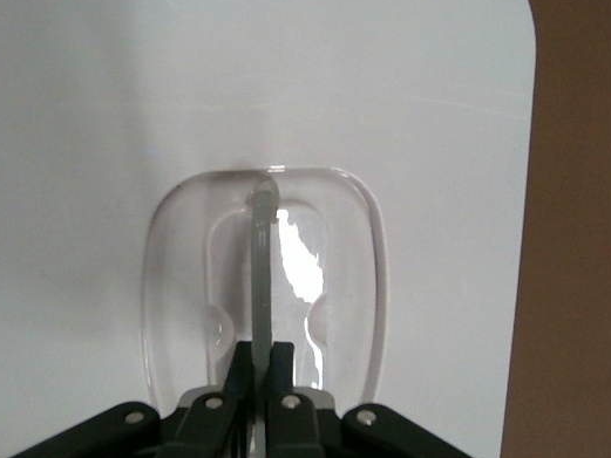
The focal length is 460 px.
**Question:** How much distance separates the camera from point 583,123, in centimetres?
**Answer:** 44.6 centimetres

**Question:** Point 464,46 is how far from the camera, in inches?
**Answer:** 8.2 inches

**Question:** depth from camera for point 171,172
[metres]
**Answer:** 0.190 metres

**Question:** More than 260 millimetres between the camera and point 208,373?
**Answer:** nope

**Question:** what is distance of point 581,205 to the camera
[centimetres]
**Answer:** 45.6 centimetres

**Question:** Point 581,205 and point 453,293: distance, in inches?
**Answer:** 11.8 inches

